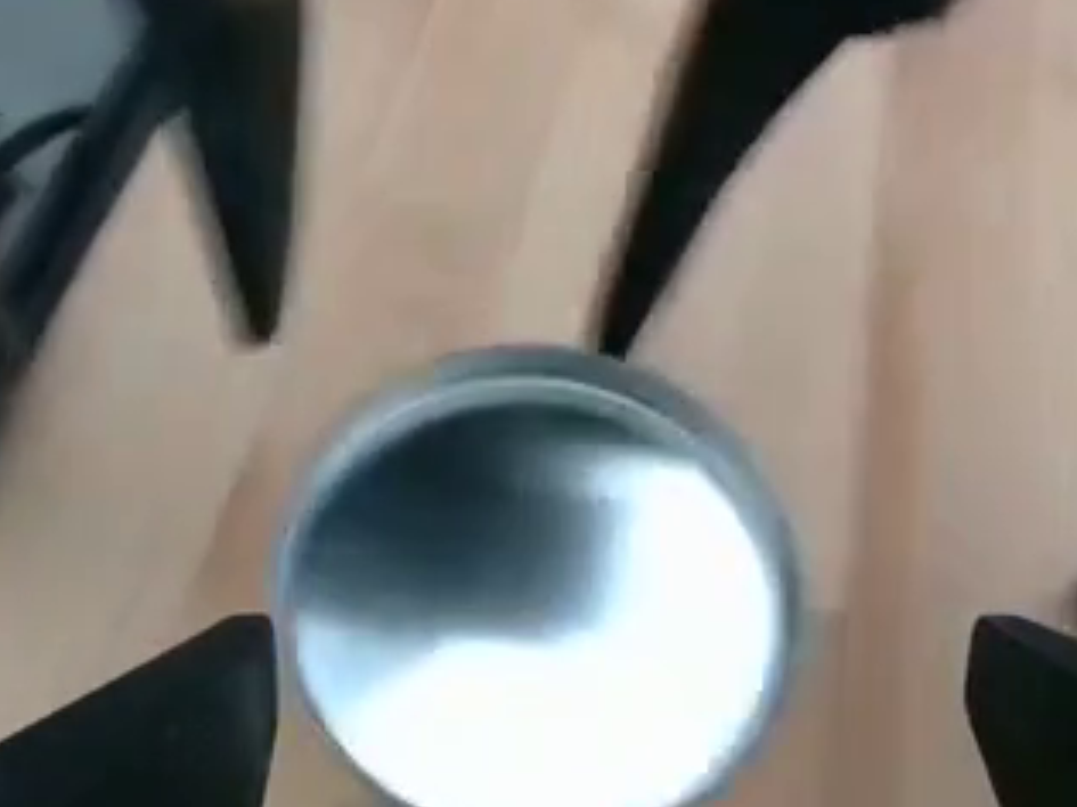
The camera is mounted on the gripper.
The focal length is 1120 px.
Question: Is the can small enough across to fit a 3.3 centimeters opening? Answer yes or no.
Answer: No.

